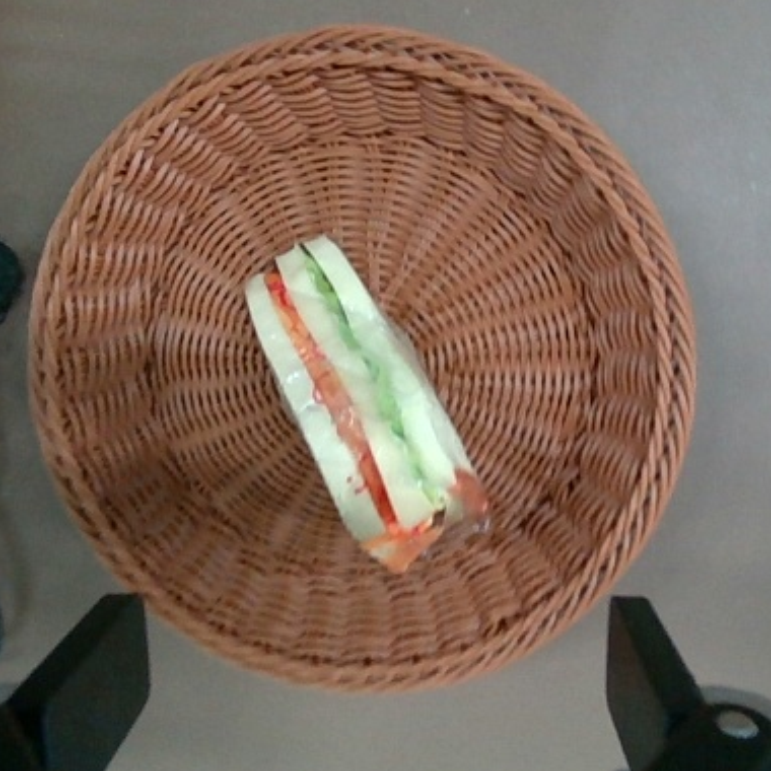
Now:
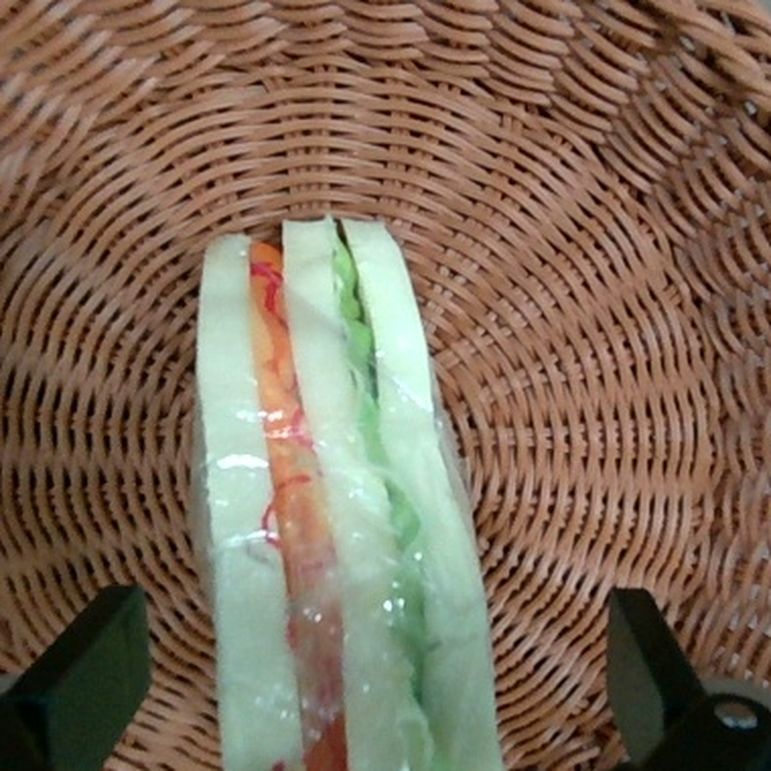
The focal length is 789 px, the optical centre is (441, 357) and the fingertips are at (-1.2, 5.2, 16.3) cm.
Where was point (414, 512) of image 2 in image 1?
[377, 364]
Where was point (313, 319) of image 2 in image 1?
[305, 299]
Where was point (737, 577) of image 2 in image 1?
[602, 421]
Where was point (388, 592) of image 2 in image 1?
[375, 401]
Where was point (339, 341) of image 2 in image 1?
[320, 304]
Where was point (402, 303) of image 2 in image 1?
[348, 275]
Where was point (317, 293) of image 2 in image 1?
[302, 286]
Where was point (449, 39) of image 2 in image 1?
[399, 120]
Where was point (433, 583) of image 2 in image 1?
[394, 389]
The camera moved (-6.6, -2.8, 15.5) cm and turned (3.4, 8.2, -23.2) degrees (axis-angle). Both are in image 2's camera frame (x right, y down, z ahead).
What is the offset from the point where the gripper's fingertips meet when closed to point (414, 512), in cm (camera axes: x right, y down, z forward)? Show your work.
Match in image 1: (377, 364)
Lens distortion: small
Without the rotation = (377, 364) rotated by (-3.4, -8.2, 23.2) degrees = (257, 361)
Disparity in x = 257 - 414 = -157 px
Pixels from centre = 257 - 441 = -184 px
Depth = (focal length × move right - pixels from centre × move ahead) / disparity = (789 × (-6.6) - (-184) × 15.5) / (-157) = (-5207.4 - (-2852)) / (-157) = -2355.4 / (-157) = 15.0 cm
Right of the camera = (x - centre x) × depth / focal length = (414 - 441) × 15.0 / 789 = -0.5 cm
Down from the camera = (y - centre y) × depth / focal length = (512 - 357) × 15.0 / 789 = 2.9 cm
Offset = (right, down, depth) - fingertips = (-0.5, 2.9, 15.0) - (-1.2, 5.2, 16.3) = (0.7, -2.3, -1.3) cm
If I closed now, would that point be between the fingertips? no
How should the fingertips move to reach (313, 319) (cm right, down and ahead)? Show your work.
Match in image 1: (305, 299)
Lens distortion: small
Without the rotation = (305, 299) rotated by (-3.4, -8.2, 23.2) degrees = (215, 270)
Disparity in x = 215 - 313 = -98 px
Pixels from centre = 215 - 441 = -226 px
Depth = (focal length × move right - pixels from centre × move ahead) / disparity = (789 × (-6.6) - (-226) × 15.5) / (-98) = (-5207.4 - (-3503)) / (-98) = -1704.4 / (-98) = 17.4 cm
Right of the camera = (x - centre x) × depth / focal length = (313 - 441) × 17.4 / 789 = -2.8 cm
Down from the camera = (y - centre y) × depth / focal length = (319 - 357) × 17.4 / 789 = -0.8 cm
Offset = (right, down, depth) - fingertips = (-2.8, -0.8, 17.4) - (-1.2, 5.2, 16.3) = (-1.6, -6.0, 1.1) cm
If I closed now, would that point be between the fingertips? no
